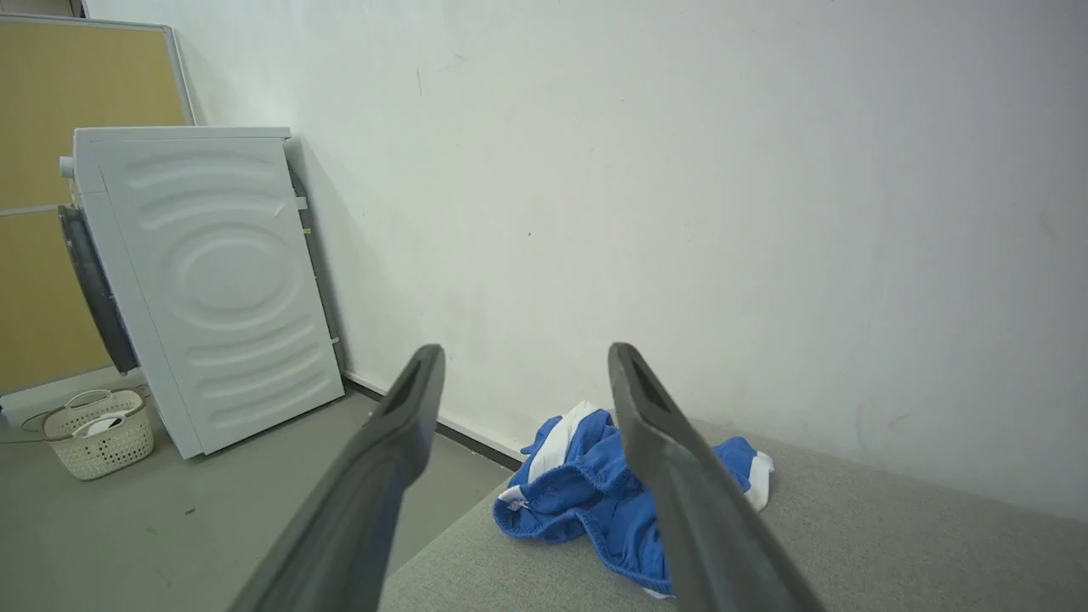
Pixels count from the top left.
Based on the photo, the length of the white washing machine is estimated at 77.7cm.
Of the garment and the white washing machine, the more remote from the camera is the white washing machine.
